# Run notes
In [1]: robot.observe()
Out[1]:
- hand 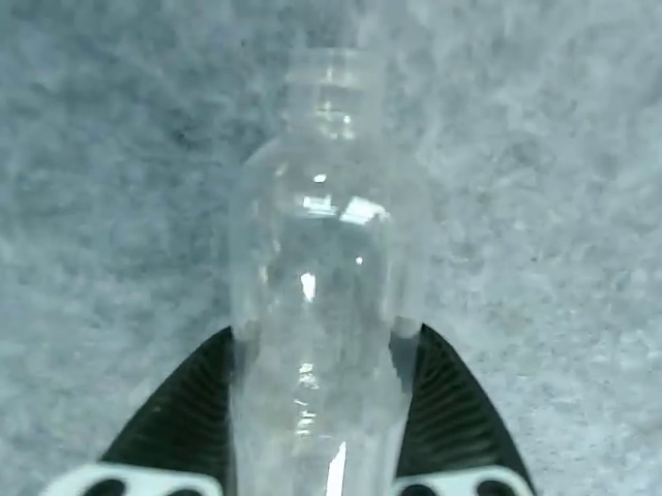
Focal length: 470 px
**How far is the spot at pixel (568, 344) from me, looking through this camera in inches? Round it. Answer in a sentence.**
In camera coordinates, the spot at pixel (568, 344) has a depth of 5 inches.

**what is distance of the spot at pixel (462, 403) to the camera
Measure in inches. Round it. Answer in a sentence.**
The distance between the lens and the spot at pixel (462, 403) is 4 inches.

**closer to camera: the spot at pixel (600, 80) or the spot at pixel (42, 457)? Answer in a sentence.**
Of the spot at pixel (600, 80) and the spot at pixel (42, 457), the shallower in depth is the spot at pixel (600, 80).

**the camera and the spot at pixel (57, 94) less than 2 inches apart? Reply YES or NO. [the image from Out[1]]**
NO

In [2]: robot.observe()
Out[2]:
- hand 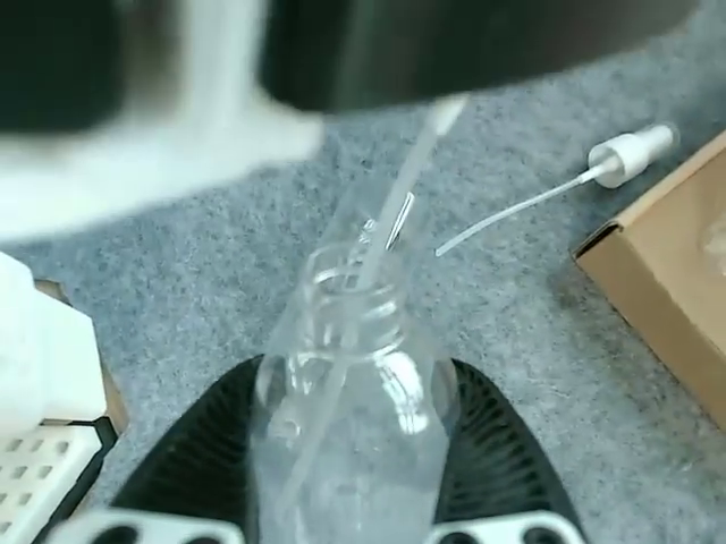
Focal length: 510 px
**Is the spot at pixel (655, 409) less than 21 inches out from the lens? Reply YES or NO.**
YES

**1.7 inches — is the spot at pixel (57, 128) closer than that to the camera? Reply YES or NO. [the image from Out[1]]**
NO

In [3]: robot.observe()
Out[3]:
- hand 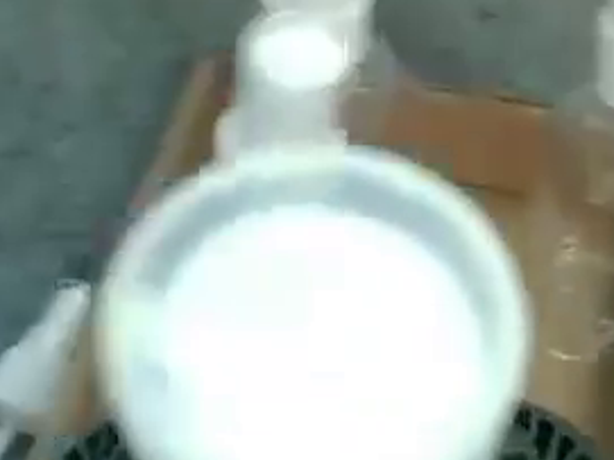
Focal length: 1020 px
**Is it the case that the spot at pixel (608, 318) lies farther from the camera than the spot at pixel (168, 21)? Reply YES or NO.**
NO

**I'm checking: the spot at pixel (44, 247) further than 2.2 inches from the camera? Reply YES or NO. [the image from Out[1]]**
YES

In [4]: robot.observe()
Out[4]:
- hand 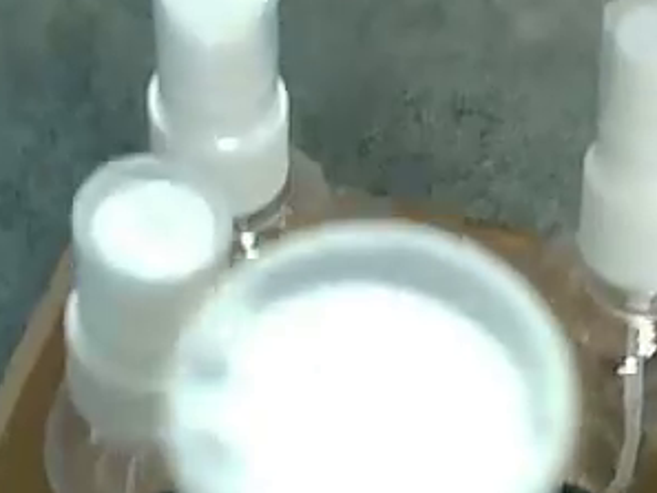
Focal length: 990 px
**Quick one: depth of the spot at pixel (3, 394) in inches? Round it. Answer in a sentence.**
The spot at pixel (3, 394) is at a depth of 9 inches.

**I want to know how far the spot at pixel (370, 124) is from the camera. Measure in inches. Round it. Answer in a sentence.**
The spot at pixel (370, 124) sits 12 inches from the camera.

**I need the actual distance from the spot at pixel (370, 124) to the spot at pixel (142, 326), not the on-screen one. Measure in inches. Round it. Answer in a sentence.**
The distance separating the spot at pixel (370, 124) and the spot at pixel (142, 326) is roughly 7 inches.

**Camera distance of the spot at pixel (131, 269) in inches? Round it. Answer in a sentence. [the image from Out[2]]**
The estimated depth of the spot at pixel (131, 269) from the camera is 9 inches.

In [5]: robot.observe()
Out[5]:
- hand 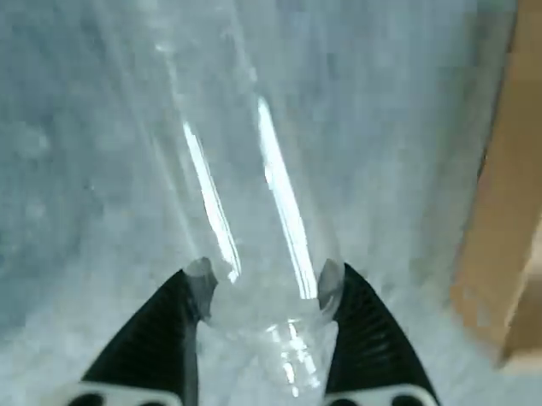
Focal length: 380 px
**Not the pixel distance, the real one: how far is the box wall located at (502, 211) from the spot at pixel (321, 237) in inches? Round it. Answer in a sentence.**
The segment joining the box wall located at (502, 211) and the spot at pixel (321, 237) has a length of 3 inches.

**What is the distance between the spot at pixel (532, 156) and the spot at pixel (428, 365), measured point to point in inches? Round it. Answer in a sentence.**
The spot at pixel (532, 156) and the spot at pixel (428, 365) sit about 5 inches from each other.

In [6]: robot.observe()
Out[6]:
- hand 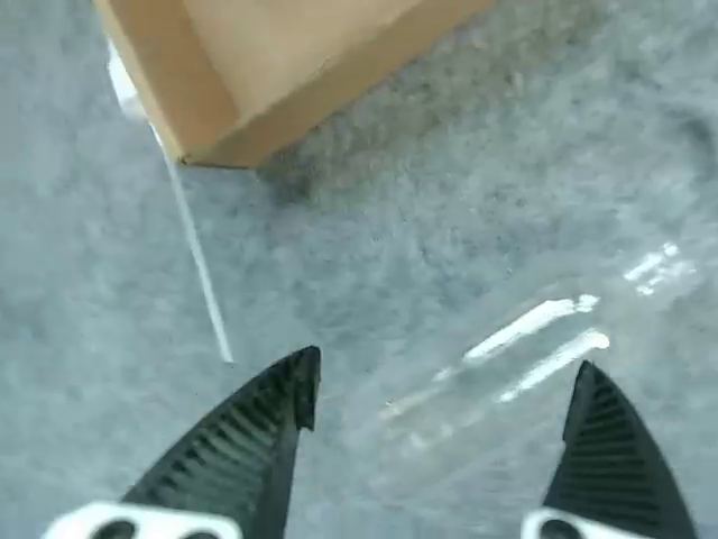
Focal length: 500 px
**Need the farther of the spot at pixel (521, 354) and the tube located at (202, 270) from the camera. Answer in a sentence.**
From the camera's viewpoint, the farther of the spot at pixel (521, 354) and the tube located at (202, 270) is the tube located at (202, 270).

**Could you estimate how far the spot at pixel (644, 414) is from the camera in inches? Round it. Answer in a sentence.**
Relative to the camera, the spot at pixel (644, 414) sits at a depth of 6 inches.

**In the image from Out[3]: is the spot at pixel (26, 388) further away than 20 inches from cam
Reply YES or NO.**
NO

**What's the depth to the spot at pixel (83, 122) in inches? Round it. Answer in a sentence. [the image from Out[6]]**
The spot at pixel (83, 122) appears at a camera distance of 9 inches.

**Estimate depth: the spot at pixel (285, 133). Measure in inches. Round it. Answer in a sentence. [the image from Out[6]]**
In camera coordinates, the spot at pixel (285, 133) has a depth of 7 inches.

